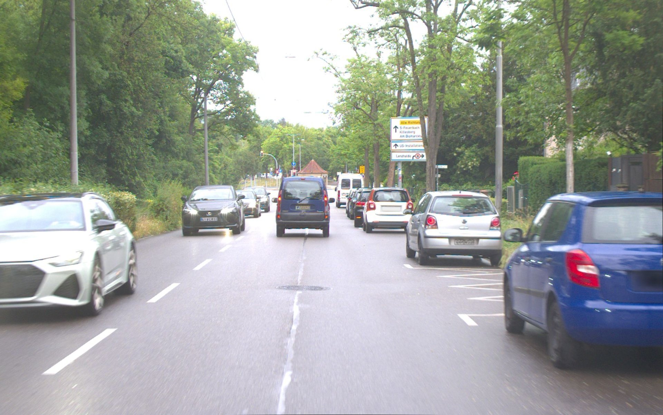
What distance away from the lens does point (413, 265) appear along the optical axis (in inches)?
906

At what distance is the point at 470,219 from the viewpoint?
22689mm

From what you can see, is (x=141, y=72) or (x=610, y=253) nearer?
(x=610, y=253)

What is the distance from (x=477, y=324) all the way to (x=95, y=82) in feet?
157

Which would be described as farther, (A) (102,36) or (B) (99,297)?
(A) (102,36)

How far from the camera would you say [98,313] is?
14.1 m

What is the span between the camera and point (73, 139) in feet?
191

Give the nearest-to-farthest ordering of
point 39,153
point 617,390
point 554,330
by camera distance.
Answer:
point 617,390
point 554,330
point 39,153

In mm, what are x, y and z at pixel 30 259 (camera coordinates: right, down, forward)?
(-3477, 649, 13763)

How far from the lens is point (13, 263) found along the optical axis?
13730 millimetres

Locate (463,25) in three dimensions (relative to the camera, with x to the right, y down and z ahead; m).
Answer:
(5.34, -7.02, 47.15)

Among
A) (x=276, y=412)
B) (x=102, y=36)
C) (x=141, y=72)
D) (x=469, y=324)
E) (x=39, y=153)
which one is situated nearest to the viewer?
(x=276, y=412)

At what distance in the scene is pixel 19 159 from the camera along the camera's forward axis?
44.7m

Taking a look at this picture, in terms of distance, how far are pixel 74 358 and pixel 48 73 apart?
4929cm

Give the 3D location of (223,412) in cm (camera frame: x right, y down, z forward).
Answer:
(-71, 140, 802)

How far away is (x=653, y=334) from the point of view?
9362 millimetres

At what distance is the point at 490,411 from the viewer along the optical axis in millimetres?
8114

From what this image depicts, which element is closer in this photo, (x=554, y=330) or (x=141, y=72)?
(x=554, y=330)

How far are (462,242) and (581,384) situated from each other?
13294 millimetres

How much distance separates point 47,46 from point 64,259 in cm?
4473

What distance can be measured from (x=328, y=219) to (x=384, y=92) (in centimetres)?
4311

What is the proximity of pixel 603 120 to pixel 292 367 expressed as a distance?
25.1 metres

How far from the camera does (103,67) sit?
58.3 meters
